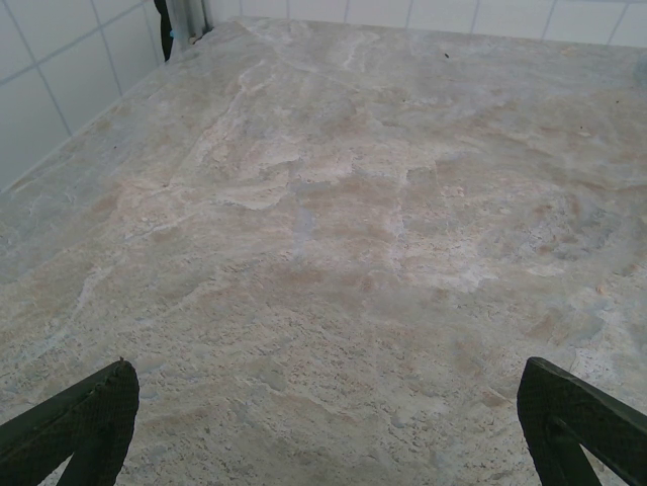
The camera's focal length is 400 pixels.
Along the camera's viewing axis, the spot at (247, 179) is 23.9cm out.
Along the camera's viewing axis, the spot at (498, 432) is 13.7cm out.
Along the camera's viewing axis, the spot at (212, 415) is 14.1cm out.
